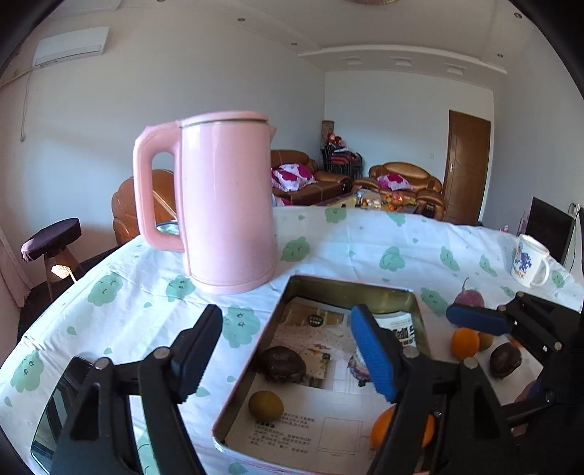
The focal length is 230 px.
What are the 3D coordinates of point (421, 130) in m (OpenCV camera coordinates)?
(2.524, -2.208, 3.148)

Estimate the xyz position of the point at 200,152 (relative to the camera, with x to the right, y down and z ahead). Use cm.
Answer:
(-9.6, -10.9, 22.0)

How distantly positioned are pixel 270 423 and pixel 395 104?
473.9cm

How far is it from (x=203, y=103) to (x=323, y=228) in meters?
2.616

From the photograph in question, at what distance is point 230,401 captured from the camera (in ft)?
0.379

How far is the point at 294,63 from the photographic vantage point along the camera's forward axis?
9.707 ft

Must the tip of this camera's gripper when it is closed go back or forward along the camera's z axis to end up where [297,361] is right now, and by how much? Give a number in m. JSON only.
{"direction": "forward", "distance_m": 0.042}

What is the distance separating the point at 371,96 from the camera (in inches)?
134.67

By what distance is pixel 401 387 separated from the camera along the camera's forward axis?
0.197ft

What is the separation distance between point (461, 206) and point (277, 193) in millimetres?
3542

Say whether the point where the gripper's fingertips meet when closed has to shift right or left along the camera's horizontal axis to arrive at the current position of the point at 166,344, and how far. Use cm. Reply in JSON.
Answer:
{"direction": "left", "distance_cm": 12.8}

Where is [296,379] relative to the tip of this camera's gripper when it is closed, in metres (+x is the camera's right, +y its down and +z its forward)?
(0.009, 0.073, 0.033)

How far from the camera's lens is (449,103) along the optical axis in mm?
2584

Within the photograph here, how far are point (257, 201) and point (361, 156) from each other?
443.9cm

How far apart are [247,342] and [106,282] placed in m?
0.225

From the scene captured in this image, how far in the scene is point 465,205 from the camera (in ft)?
10.306

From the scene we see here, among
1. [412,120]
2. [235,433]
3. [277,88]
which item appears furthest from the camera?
[412,120]

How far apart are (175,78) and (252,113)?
255.1cm

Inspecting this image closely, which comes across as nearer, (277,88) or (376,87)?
(277,88)

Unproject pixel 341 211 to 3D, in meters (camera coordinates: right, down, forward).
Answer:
(0.111, -0.077, 0.431)

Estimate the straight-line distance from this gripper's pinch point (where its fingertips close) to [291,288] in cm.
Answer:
12.5

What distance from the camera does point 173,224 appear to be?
0.450 metres

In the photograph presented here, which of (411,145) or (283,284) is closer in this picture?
(283,284)

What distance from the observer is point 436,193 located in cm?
287.6

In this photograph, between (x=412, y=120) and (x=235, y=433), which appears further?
(x=412, y=120)

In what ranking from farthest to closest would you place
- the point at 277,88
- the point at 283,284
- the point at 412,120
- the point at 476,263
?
1. the point at 412,120
2. the point at 277,88
3. the point at 476,263
4. the point at 283,284

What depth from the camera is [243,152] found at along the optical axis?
235 millimetres
